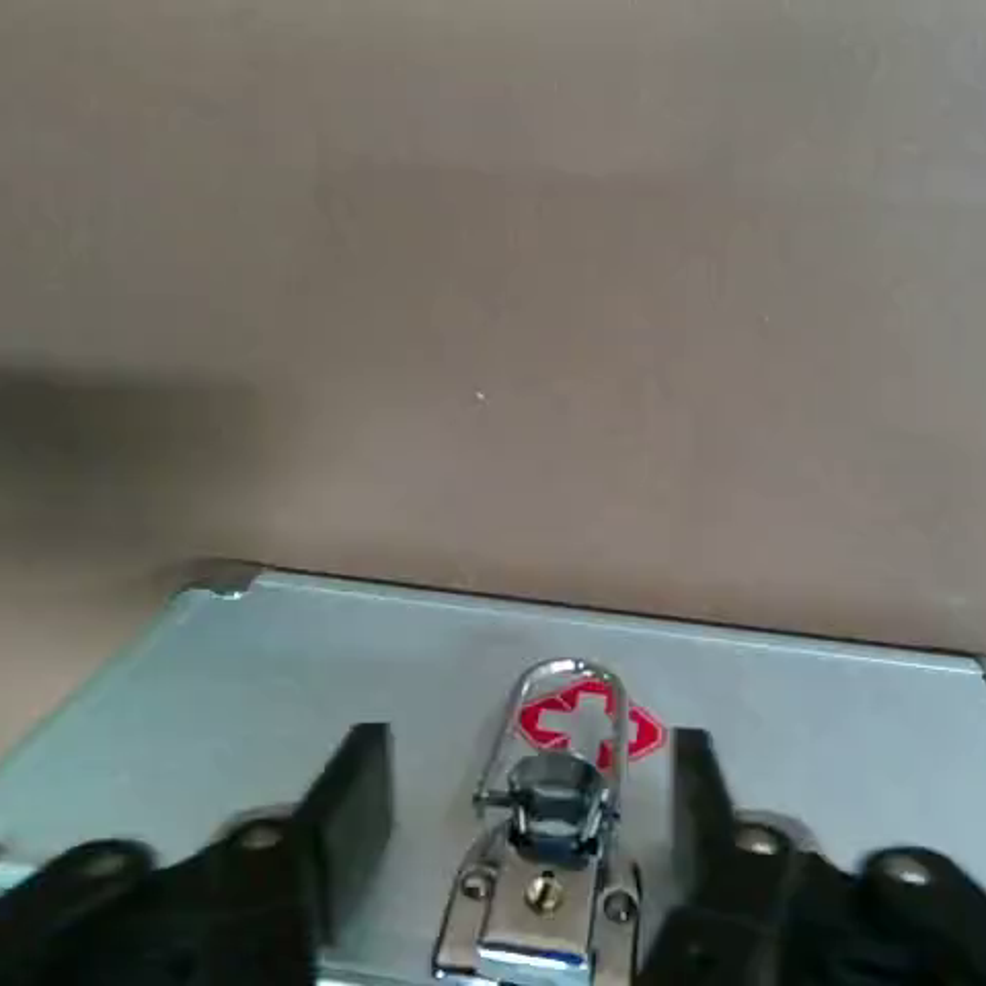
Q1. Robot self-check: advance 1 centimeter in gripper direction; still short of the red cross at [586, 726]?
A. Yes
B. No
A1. A

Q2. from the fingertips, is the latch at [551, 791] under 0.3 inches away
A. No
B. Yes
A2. A

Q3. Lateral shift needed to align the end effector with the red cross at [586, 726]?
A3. 1.1 centimeters right.

